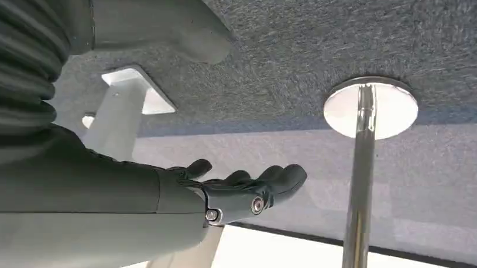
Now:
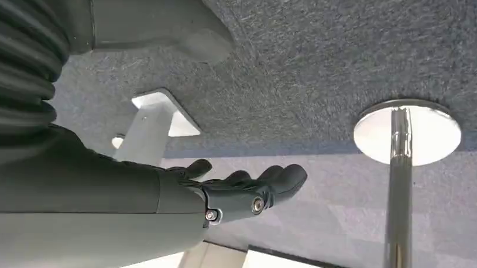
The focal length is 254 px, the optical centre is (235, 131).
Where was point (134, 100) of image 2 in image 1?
[104, 77]
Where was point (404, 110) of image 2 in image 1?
[370, 87]
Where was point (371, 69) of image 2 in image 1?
[341, 46]
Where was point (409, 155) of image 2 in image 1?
[373, 130]
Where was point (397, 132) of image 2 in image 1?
[362, 108]
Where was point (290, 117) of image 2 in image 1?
[263, 94]
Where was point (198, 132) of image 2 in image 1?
[173, 110]
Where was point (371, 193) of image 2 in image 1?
[339, 166]
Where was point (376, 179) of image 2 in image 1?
[344, 152]
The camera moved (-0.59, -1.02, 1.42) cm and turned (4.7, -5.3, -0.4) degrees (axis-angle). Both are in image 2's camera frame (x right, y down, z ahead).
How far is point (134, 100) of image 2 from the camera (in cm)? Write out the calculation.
Match in image 1: (104, 77)
Lens distortion: small
Corrected for the turn = (104, 77) rotated by (-4.7, 5.3, 0.4) degrees = (134, 99)
Disparity in y = 99 - 100 = -1 px, too small to triangulate
Depth by eye ≈ 136.5 cm
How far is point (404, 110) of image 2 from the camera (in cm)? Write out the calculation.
Match in image 1: (370, 87)
Lens distortion: small
Corrected for the turn = (370, 87) rotated by (-4.7, 5.3, 0.4) degrees = (400, 107)
Disparity in x = 400 - 404 = -4 px, too small to triangulate
Depth by eye ≈ 78.4 cm
